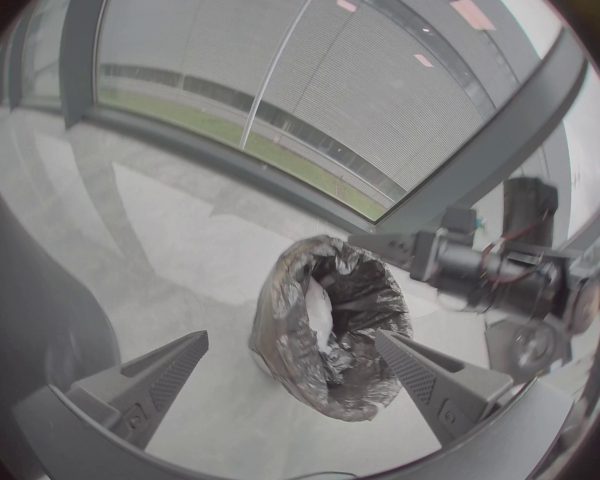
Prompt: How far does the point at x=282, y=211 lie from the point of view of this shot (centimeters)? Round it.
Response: 58 cm, roughly.

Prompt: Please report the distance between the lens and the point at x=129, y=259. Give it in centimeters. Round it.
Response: 28 cm.

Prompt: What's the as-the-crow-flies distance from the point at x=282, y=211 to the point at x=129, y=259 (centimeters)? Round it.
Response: It's about 45 cm.

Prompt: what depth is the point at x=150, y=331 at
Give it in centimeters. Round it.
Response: About 24 cm from the camera.

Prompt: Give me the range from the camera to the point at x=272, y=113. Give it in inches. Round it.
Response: Roughly 18 in from the viewpoint.

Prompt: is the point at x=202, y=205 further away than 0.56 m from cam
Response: Nope

